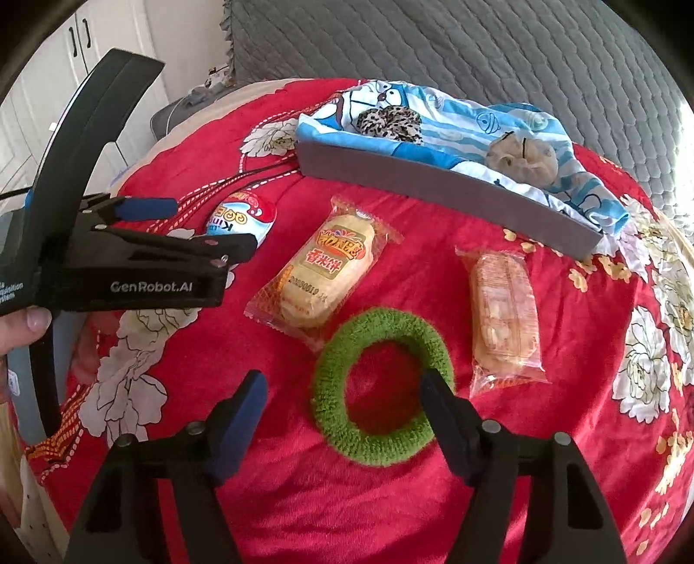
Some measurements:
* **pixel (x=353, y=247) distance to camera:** 6.2in.
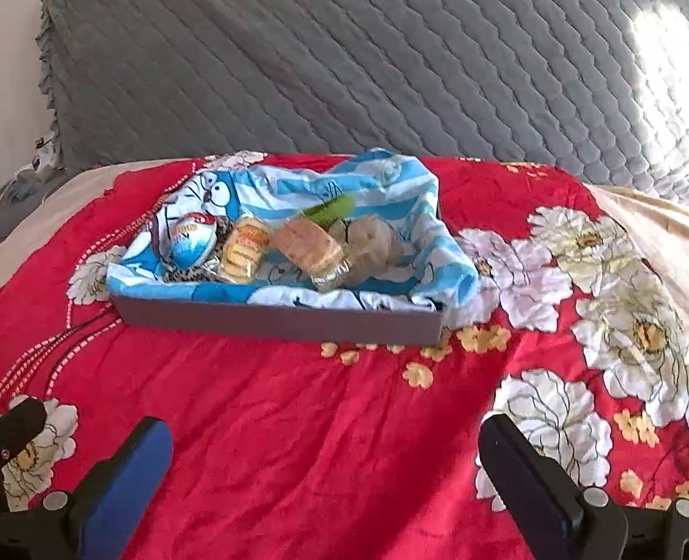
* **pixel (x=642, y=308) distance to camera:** 11.2in.
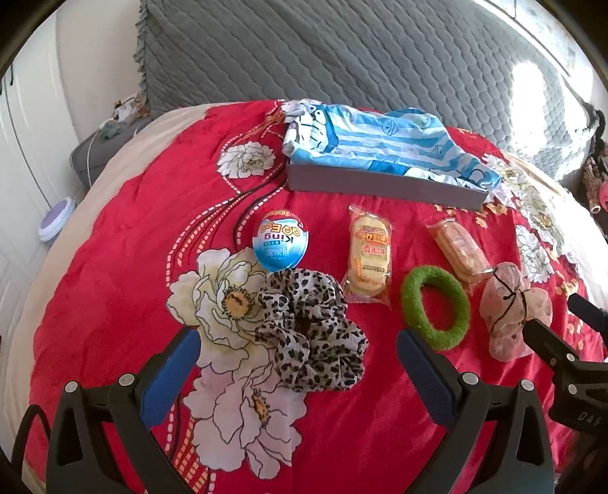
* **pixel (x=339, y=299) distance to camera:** 6.7in.
